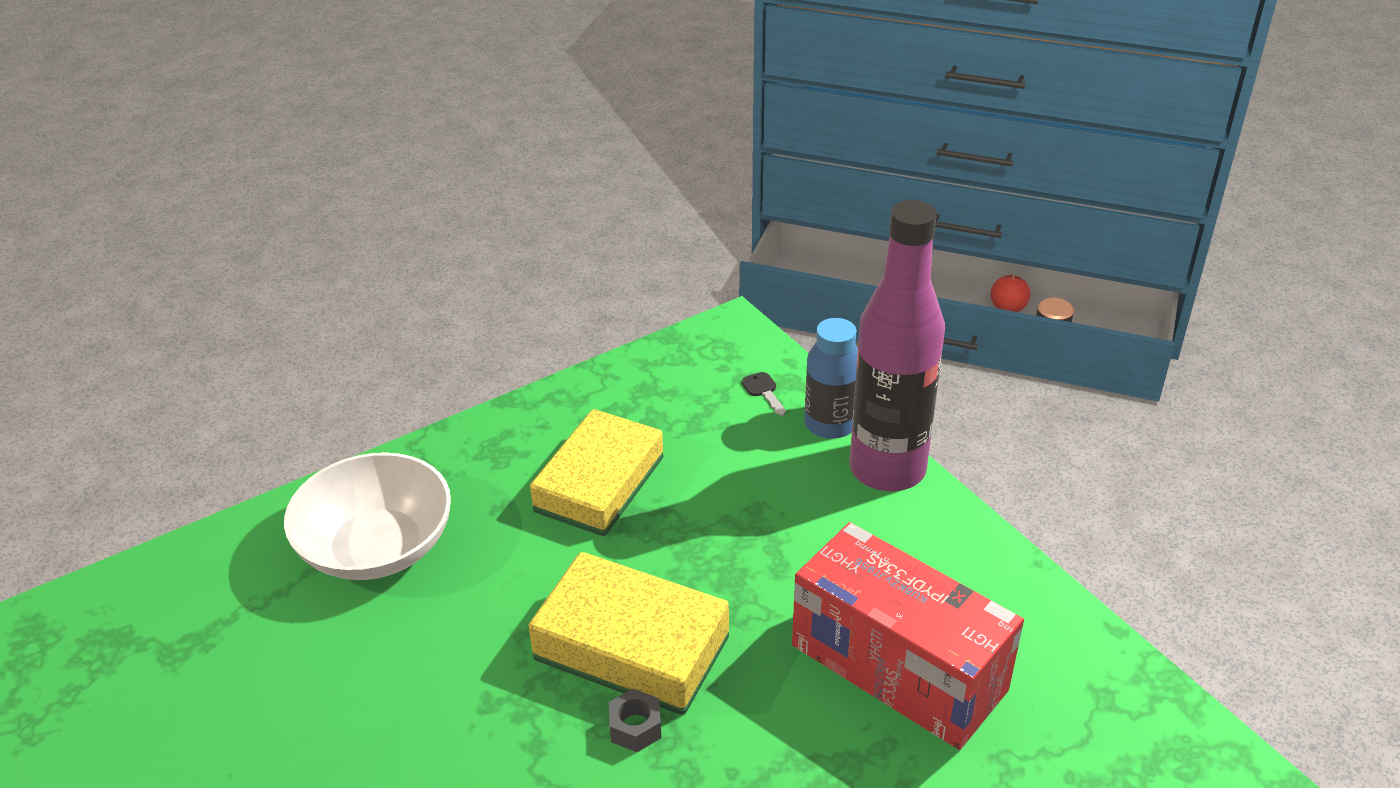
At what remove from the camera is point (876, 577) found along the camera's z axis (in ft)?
2.832

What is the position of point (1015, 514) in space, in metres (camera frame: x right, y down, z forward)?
(0.539, 0.206, 2.307)

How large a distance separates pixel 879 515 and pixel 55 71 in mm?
3348

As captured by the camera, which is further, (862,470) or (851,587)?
(862,470)

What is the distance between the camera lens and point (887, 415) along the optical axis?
0.978 meters

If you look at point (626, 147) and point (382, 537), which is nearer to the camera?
point (382, 537)

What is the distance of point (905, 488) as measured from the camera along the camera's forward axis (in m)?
1.026

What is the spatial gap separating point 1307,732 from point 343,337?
1.868 meters

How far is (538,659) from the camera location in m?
0.905

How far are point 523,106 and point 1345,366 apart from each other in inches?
78.89

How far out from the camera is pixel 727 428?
1.084 metres

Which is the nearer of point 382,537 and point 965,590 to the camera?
point 965,590

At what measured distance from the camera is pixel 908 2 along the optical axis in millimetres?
2335

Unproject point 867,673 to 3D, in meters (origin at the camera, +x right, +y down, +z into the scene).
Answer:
(0.108, 0.181, 0.872)

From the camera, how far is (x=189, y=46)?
3.722 m

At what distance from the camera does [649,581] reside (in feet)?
2.994

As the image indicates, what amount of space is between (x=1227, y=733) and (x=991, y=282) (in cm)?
196.5

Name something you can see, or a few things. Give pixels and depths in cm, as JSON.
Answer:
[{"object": "nut", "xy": [632, 707], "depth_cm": 86.8}, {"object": "sponge", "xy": [630, 631], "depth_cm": 88.0}]
